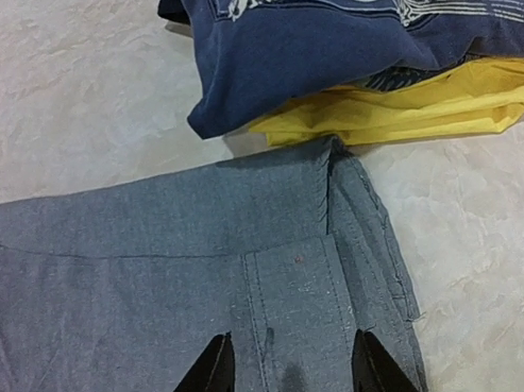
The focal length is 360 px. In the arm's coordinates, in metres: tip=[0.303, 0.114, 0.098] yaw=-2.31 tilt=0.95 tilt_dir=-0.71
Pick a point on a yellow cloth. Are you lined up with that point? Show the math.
Yellow cloth: at (479, 97)
Spot straight below the gripper: (298, 351)
Error right in the picture: about 0.130 m
Error up in the picture: about 0.150 m
Picture right, in the arm's axes = (cos(yaw), sin(yaw)) = (cos(-2.31), sin(-2.31)) = (-0.674, -0.739)
Picture up, in the arm's axes = (-sin(yaw), cos(yaw)) = (0.739, -0.674)
Move = error right * picture right + error up * picture up = 0.130 * (-0.674, -0.739) + 0.150 * (0.739, -0.674) = (0.023, -0.197) m
New position = tip + move = (0.303, 0.114) + (0.023, -0.197) = (0.326, -0.083) m
Length of the move = sqrt(0.023^2 + (-0.197)^2) = 0.198 m
Lined up (within 0.02 m)? 0.198 >= 0.02, so no
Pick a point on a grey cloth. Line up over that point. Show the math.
Grey cloth: at (87, 297)
Spot straight below the gripper: (298, 351)
Error right in the picture: about -0.123 m
Error up in the picture: about 0.023 m
Picture right, in the arm's axes = (cos(yaw), sin(yaw)) = (cos(-2.31), sin(-2.31)) = (-0.674, -0.739)
Picture up, in the arm's axes = (-sin(yaw), cos(yaw)) = (0.739, -0.674)
Move = error right * picture right + error up * picture up = -0.123 * (-0.674, -0.739) + 0.023 * (0.739, -0.674) = (0.100, 0.075) m
New position = tip + move = (0.303, 0.114) + (0.100, 0.075) = (0.403, 0.189) m
Length of the move = sqrt(0.100^2 + 0.075^2) = 0.125 m
Lined up to begin with (within 0.02 m)? 0.125 >= 0.02, so no
